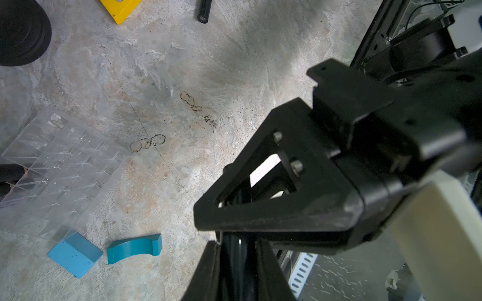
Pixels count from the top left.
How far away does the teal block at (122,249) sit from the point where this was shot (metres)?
0.275 m
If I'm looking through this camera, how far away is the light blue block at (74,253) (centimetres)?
25.0 cm
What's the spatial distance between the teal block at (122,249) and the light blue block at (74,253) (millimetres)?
61 mm
